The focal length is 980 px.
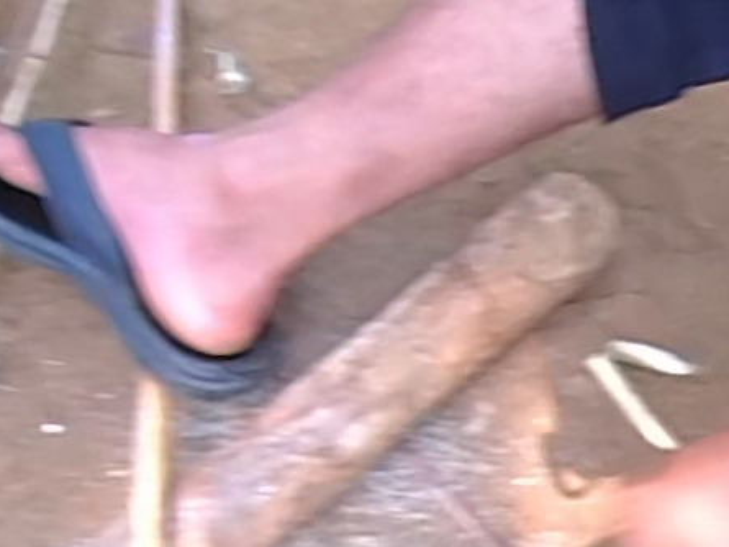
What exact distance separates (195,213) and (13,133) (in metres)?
0.145

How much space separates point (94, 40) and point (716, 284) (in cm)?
54.2

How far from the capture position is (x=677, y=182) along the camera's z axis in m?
0.722

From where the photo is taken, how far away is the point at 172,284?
0.547 metres

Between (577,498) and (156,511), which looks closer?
(156,511)

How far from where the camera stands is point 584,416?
61.5cm

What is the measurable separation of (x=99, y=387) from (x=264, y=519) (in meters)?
0.171

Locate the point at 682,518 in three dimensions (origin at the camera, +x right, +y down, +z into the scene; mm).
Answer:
(111, 85, 343)

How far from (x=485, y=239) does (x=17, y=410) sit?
0.317 meters

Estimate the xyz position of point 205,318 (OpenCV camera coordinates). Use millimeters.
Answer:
(-89, 25, 551)

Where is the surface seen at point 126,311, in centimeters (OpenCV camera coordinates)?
(-13.5, 2.2, 55.5)

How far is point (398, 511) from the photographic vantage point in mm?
577

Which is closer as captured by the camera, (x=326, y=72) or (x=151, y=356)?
(x=151, y=356)

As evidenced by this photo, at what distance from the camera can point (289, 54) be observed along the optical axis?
82.0cm

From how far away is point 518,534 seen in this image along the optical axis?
0.568 metres

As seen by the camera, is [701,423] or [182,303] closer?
[182,303]

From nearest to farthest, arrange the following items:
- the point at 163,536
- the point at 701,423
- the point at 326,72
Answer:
1. the point at 163,536
2. the point at 701,423
3. the point at 326,72

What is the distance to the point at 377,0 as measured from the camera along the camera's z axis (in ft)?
2.857

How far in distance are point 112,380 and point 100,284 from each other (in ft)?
0.319

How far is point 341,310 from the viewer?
659 mm

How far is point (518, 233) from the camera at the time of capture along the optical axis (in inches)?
24.26

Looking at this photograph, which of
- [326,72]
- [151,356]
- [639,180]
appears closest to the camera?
[151,356]

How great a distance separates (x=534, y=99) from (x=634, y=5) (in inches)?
2.64
